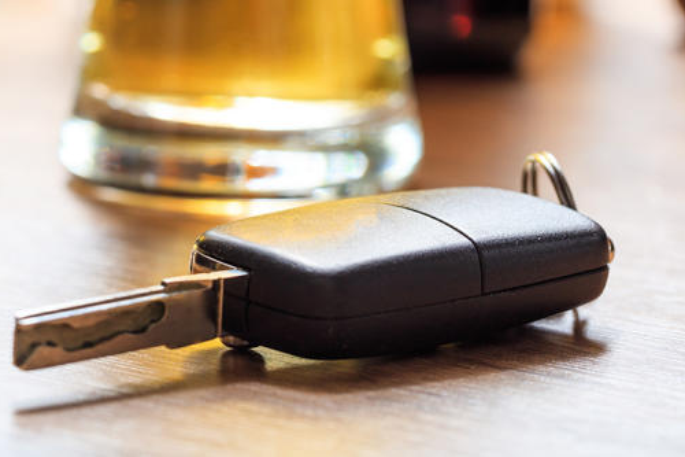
Planning a pinch grasp on the metal key blade: how wide is it? I need it in millimetres. Reply in plain English.
=> The width across the metal key blade works out to 9 mm.
how far away is the car key from the camera in this shot
I need it in millimetres. Reply in plain English.
=> The car key lies at roughly 389 mm from the camera.
Tell me how far it is between the metal key blade located at x=122, y=321 and the car key located at x=347, y=279. I need it in millimetres. Reply in plain English.
=> The distance separating the metal key blade located at x=122, y=321 and the car key located at x=347, y=279 is roughly 37 mm.
What is the longest dimension of the glass base located at x=248, y=154? I need it in millimetres. Reply in plain English.
=> The longest measurement of the glass base located at x=248, y=154 is around 77 mm.
I'm trying to figure out if the glass base located at x=248, y=154 or the metal key blade is closer to the camera. Which? Reply in plain English.
=> Between the glass base located at x=248, y=154 and the metal key blade, the lens is nearest to the metal key blade.
